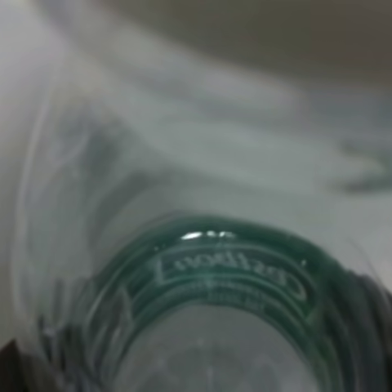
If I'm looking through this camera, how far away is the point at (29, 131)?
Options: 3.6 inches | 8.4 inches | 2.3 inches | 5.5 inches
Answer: 8.4 inches
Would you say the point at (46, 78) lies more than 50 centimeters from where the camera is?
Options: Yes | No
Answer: No
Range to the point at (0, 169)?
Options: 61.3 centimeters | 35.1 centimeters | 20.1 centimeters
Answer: 20.1 centimeters
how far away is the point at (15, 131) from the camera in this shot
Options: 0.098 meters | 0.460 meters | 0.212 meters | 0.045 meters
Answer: 0.212 meters
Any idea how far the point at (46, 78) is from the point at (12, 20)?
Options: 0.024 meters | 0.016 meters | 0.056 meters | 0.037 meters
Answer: 0.037 meters
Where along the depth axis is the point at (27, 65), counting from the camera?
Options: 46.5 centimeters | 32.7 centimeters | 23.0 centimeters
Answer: 23.0 centimeters
